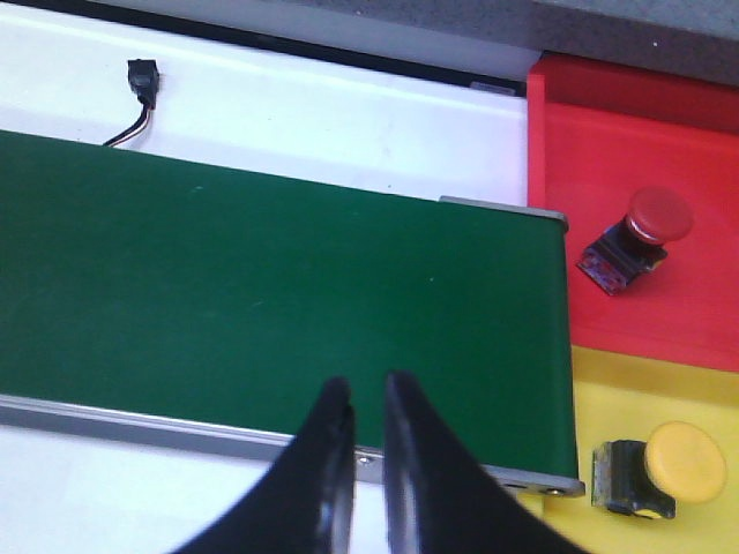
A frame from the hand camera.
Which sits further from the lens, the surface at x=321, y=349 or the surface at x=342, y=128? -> the surface at x=342, y=128
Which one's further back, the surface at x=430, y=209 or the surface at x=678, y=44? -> the surface at x=678, y=44
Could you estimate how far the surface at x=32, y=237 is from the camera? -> 30 centimeters
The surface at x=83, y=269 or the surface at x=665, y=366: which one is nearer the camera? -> the surface at x=83, y=269
